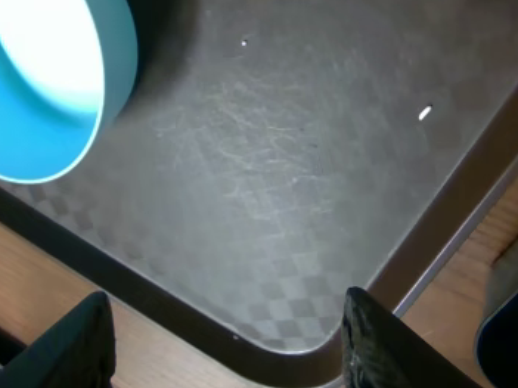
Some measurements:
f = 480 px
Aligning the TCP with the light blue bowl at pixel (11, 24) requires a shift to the left.
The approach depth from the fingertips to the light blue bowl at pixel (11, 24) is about 7 in.
